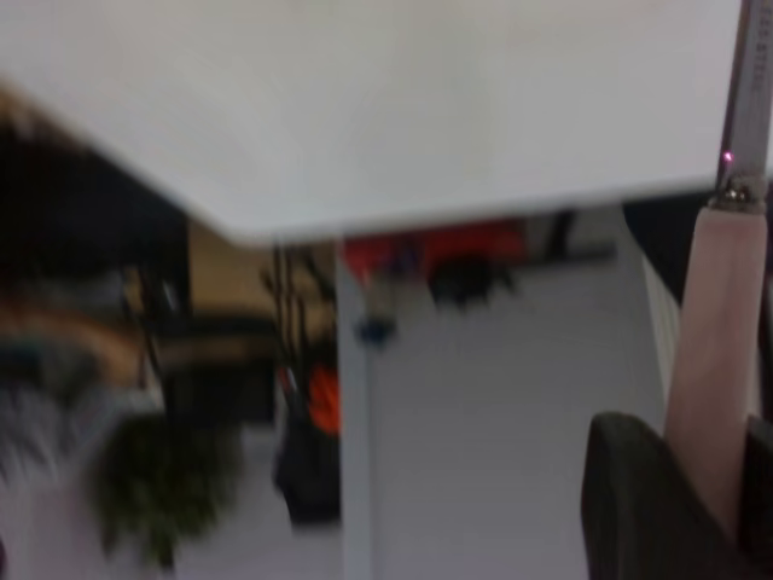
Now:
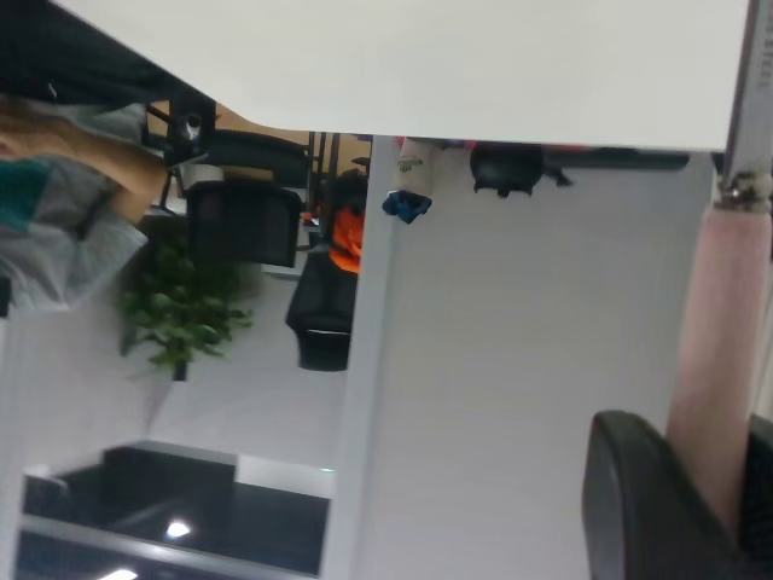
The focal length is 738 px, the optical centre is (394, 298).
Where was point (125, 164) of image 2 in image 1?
[105, 330]
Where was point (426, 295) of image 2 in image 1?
[406, 413]
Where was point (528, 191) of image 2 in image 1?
[483, 296]
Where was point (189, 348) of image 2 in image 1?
[173, 539]
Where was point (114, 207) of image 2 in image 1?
[96, 373]
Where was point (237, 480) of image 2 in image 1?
out of view
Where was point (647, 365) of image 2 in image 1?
hidden
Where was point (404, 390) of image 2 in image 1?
[397, 513]
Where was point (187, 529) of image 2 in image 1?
out of view
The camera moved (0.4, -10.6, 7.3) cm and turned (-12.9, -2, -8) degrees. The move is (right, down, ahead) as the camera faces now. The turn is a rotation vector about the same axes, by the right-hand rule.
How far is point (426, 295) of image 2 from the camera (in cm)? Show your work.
In image 1: (406, 413)
Lens distortion: small
Corrected for the turn = (406, 413) rotated by (12.9, 2, 8) degrees = (427, 249)
Parallax in y = 249 − 295 = -46 px
Pixels from centre = 249 − 298 = -49 px
Depth = (focal length × move down − pixels from centre × move ahead) ÷ parallax = (738 × (-10.6) − (-49) × 7.3) ÷ (-46) = (-7822.8 − (-357.7)) ÷ (-46) = -7465.1 ÷ (-46) = 162.3 cm
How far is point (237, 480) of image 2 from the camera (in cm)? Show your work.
In image 1: out of view, so can't triangulate
Depth ≈ 488.3 cm
